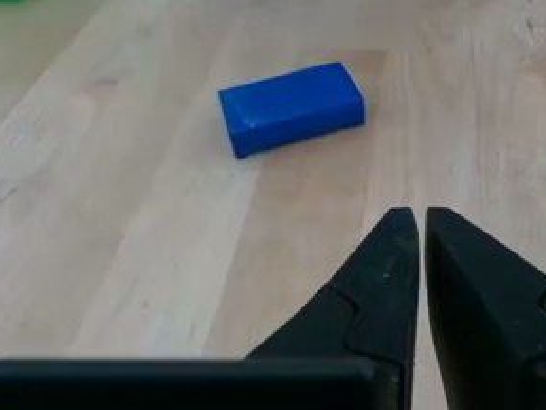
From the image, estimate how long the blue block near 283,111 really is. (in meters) 0.061
